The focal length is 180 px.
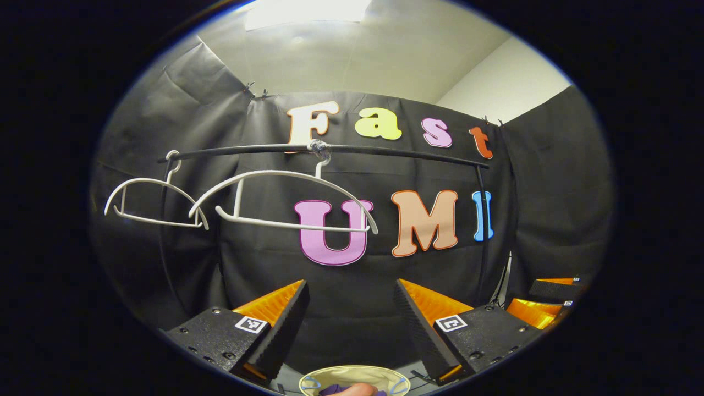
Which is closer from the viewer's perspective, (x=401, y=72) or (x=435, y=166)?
(x=435, y=166)

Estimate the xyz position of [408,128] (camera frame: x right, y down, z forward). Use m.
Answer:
(0.296, -0.412, 0.808)

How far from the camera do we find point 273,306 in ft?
0.317

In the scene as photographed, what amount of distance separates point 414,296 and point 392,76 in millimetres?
2166

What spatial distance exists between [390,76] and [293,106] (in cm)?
140.2

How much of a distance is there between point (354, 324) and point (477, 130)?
1.397 meters

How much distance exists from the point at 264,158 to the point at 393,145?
599mm

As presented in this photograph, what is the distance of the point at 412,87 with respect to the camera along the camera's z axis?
5.240 ft

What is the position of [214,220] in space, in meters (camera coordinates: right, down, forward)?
(-0.550, 0.098, 0.542)

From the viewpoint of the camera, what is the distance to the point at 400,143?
777mm

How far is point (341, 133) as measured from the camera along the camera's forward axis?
763 mm

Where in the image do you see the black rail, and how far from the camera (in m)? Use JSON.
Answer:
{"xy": [385, 151], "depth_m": 0.349}

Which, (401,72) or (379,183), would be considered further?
(401,72)

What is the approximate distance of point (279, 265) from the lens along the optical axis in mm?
589

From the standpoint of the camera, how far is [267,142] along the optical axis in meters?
0.736

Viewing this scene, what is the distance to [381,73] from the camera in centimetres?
143.4

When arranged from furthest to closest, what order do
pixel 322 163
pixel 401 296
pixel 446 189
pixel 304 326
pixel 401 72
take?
pixel 401 72 → pixel 446 189 → pixel 304 326 → pixel 322 163 → pixel 401 296

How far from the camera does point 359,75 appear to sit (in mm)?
1480
